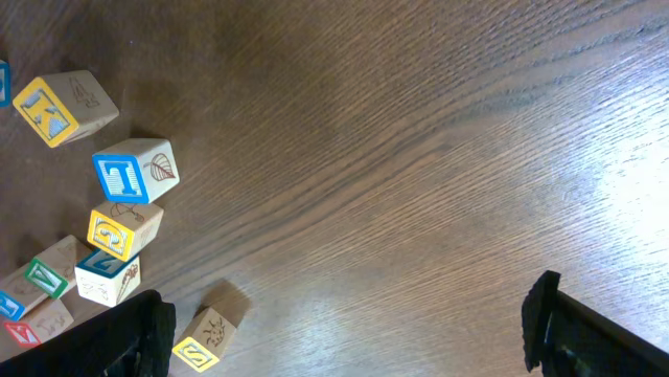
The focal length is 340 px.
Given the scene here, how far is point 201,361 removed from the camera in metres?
0.260

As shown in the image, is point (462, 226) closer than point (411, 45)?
No

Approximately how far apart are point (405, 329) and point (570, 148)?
156mm

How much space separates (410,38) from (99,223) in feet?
0.703

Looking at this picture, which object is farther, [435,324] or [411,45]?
[435,324]

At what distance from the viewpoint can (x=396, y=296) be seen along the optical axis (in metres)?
0.230

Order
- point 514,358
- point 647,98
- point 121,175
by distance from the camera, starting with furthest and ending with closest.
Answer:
point 514,358 > point 121,175 > point 647,98

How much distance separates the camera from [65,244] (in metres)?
0.262

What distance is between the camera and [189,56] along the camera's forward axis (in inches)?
7.35

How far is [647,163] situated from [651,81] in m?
0.040

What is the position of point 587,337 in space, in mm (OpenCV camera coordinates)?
(53, 31, 70)

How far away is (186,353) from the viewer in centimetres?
25.7

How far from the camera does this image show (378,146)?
18.7cm

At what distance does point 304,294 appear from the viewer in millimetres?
246

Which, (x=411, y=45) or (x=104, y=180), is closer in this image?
(x=411, y=45)

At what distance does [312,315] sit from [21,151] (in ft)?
0.799

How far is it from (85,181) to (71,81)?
0.084 metres

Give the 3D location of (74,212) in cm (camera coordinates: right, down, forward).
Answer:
(-19.8, 1.9, 25.9)

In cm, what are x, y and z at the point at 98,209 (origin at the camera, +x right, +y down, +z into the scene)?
(-14.7, 1.4, 21.2)

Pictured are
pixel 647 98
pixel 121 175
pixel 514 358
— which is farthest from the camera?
pixel 514 358

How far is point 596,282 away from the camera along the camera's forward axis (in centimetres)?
19.5

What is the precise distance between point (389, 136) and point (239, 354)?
0.233 metres

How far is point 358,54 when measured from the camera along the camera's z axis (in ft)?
0.554
